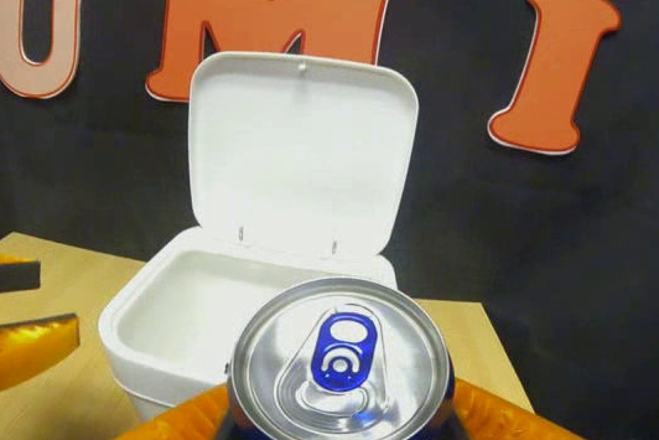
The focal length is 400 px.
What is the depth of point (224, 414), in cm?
10.9
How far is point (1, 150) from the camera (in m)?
0.473
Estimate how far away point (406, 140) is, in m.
0.313
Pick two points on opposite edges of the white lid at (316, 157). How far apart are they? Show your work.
Physical span: about 19.0 cm
Edges: (189, 139), (407, 170)
Span in the image = sqrt((407 - 189)^2 + (170 - 139)^2) = 220 px
